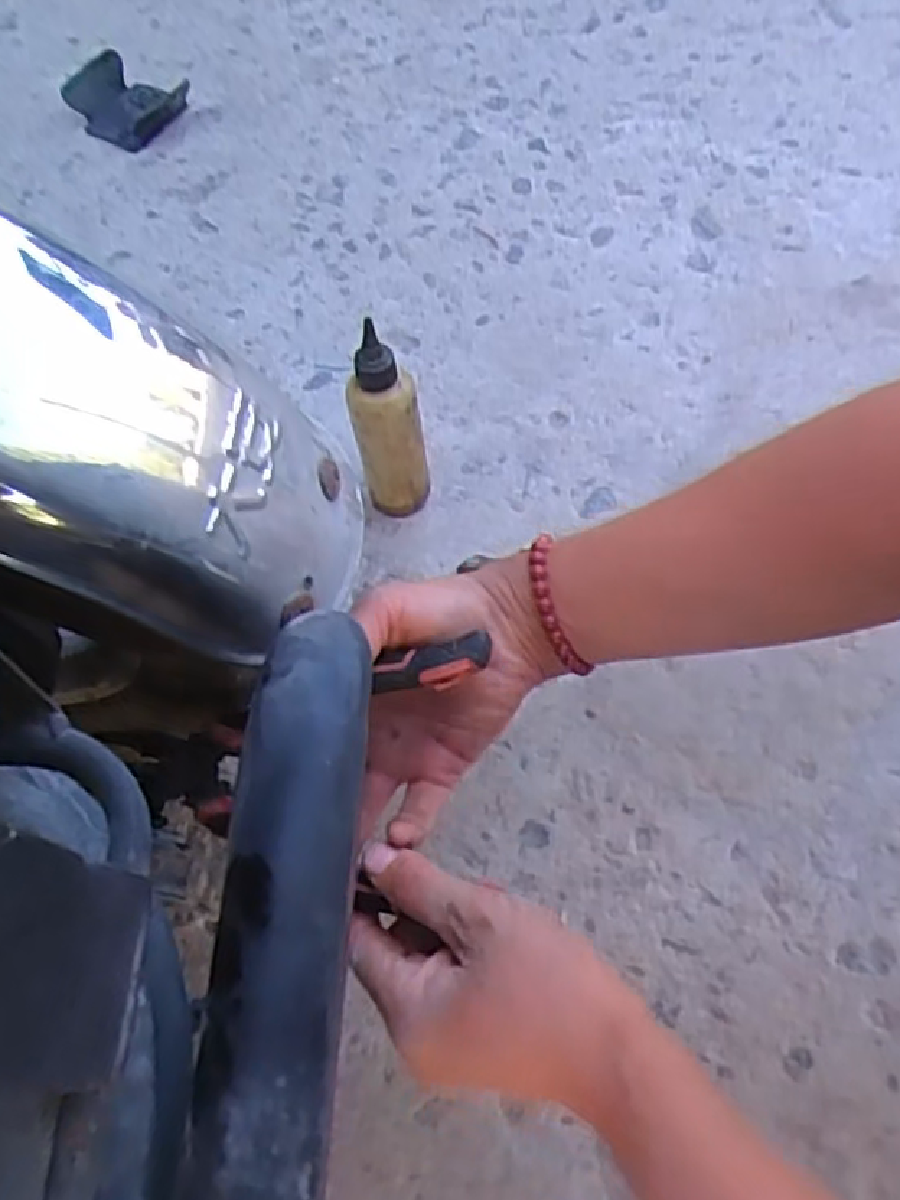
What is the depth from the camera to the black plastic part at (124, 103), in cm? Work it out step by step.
Edge pixels: (68, 79), (172, 122)
Physical size across the view ≈ 9.2 cm
Size in pixels = √((172 - 68)² + (122 - 79)²) = 113 px
Focal length ≈ 920 px
Depth = focal length · physical size / size in pixels = 920 · 9.2 / 113 = 74.9 cm
